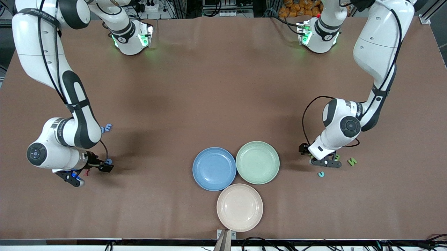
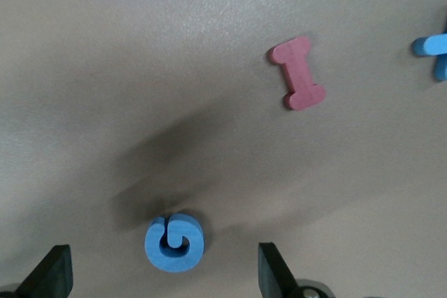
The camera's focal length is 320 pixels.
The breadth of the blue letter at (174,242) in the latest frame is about 1.3 inches.
